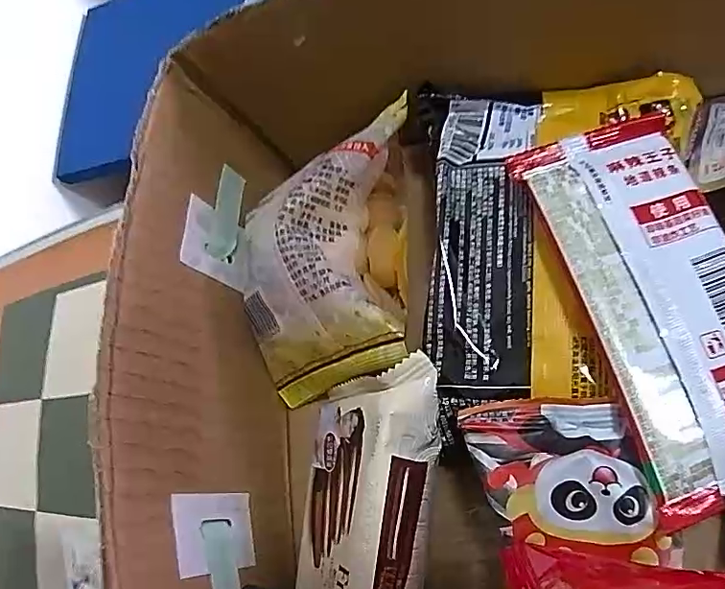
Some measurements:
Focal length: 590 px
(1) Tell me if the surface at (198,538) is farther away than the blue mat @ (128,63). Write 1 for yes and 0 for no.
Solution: 0
